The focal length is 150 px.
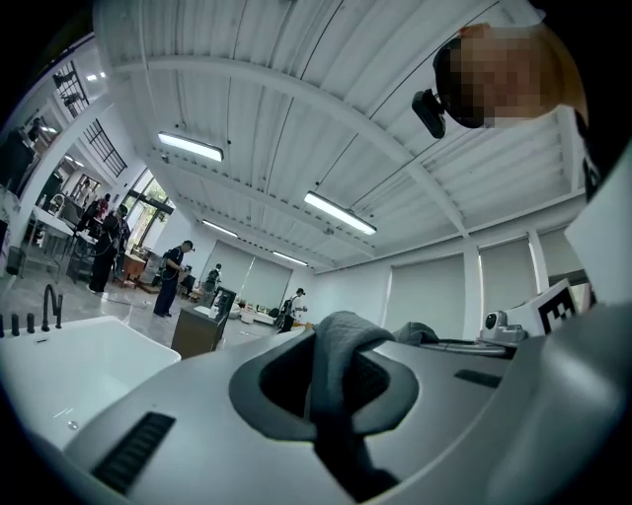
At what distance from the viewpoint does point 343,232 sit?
9.990 feet

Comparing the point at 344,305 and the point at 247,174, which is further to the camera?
the point at 344,305

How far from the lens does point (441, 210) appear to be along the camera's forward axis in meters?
1.748

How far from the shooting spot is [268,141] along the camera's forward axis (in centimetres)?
155.3

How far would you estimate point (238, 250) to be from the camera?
15.123 feet

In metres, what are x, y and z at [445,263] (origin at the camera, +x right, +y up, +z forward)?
(2.187, -0.155, 2.128)

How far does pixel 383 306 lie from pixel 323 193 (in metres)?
2.443

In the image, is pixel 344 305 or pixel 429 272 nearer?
pixel 429 272

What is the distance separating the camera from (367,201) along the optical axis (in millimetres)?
2112

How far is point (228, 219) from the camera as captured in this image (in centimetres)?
378.9

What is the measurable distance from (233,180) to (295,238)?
6.956 ft

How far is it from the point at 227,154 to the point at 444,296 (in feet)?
13.423

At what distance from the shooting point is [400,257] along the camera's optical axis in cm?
296.0

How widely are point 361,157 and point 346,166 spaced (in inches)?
9.19

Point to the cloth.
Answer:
(336, 371)

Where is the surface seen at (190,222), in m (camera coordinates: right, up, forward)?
(-4.175, 1.056, 3.898)

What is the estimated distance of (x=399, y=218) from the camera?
7.326 ft

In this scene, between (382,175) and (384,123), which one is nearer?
(384,123)
